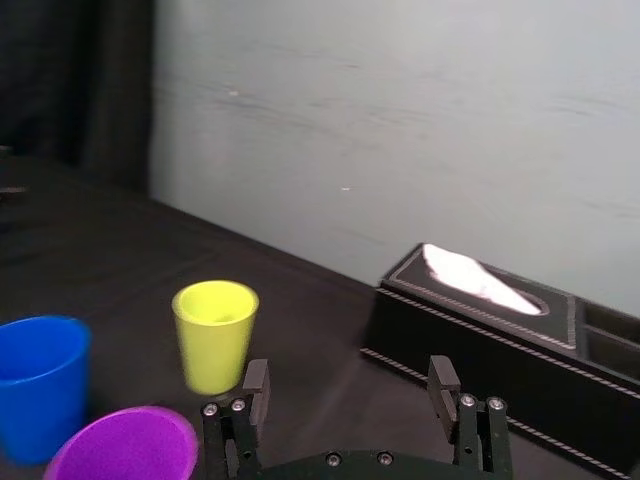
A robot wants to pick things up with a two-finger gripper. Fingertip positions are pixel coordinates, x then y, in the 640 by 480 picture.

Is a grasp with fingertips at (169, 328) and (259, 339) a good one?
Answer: Yes

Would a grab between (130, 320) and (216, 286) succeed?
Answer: No

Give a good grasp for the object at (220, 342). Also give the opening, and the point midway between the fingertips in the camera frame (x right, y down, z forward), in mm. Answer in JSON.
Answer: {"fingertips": [[163, 330], [266, 329]], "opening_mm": 84, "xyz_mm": [-91, 71, 331]}

